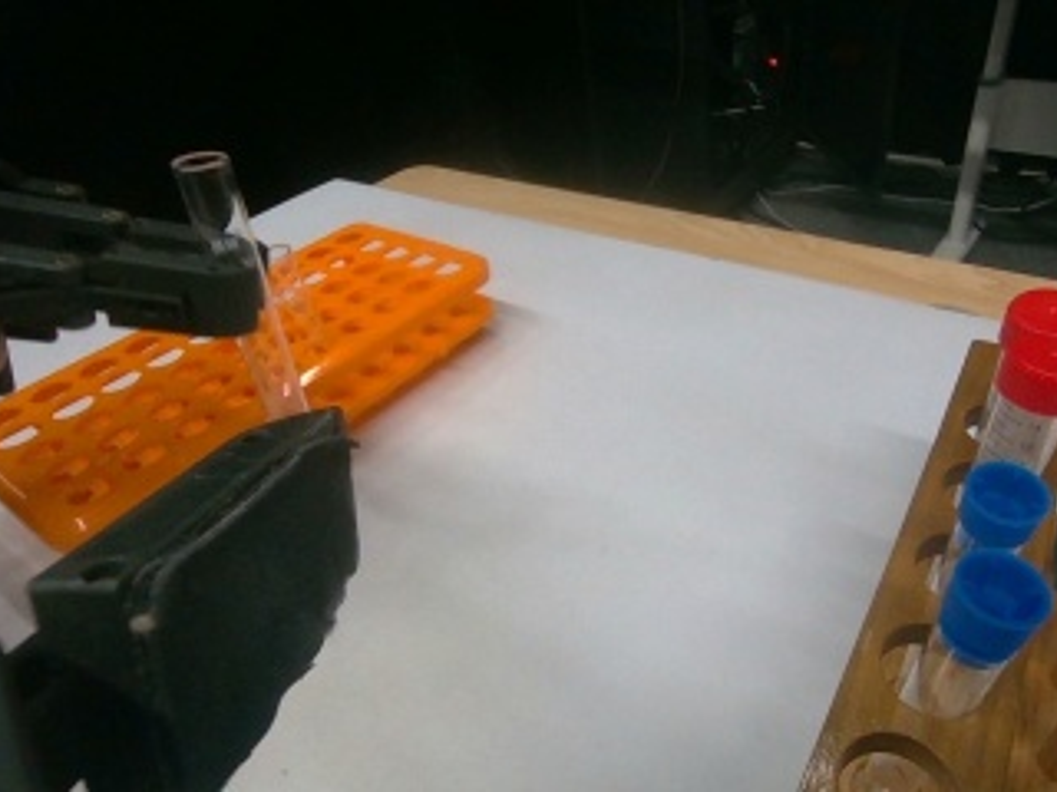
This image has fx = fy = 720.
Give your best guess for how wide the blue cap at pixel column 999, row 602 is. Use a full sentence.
A grasp on the blue cap at pixel column 999, row 602 requires a jaw opening of about 2.0 centimetres.
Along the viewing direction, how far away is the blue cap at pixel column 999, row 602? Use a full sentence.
Looking through the camera, the blue cap at pixel column 999, row 602 is about 12.7 centimetres away.
